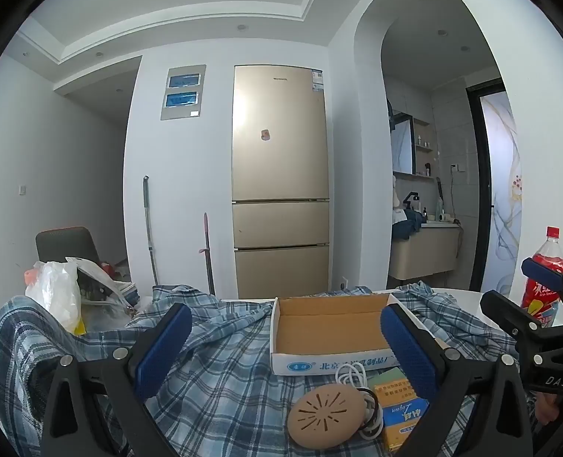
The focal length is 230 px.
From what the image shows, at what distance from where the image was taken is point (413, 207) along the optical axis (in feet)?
5.98

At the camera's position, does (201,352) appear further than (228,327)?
No

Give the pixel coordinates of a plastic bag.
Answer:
(60, 289)

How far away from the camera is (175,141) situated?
1505 mm

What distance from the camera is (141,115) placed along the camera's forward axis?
1421mm

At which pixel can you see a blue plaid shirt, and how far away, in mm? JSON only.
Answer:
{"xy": [220, 378], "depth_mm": 246}

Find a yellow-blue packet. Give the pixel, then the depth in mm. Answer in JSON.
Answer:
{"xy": [402, 407], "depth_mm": 154}

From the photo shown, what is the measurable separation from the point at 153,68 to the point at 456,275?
3369mm

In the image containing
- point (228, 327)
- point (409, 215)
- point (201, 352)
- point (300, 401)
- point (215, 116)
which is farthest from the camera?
point (215, 116)

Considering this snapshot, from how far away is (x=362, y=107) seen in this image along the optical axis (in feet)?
4.18

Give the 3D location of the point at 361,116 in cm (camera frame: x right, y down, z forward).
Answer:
(50.9, -73.4, 128.1)

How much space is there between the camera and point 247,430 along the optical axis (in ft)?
0.54

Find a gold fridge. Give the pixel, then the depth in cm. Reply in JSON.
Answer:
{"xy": [280, 182], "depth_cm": 117.2}

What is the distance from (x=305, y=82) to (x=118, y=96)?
8.112ft

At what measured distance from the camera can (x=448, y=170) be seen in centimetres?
176.5

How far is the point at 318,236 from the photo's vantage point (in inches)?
48.76

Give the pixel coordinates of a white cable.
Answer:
[351,373]

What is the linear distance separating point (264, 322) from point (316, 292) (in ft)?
3.02

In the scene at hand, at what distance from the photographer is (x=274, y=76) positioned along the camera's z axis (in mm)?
1090

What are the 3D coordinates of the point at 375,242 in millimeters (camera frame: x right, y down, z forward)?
(611, 90, 1394)

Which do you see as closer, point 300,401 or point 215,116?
point 300,401

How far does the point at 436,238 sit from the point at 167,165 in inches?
82.98
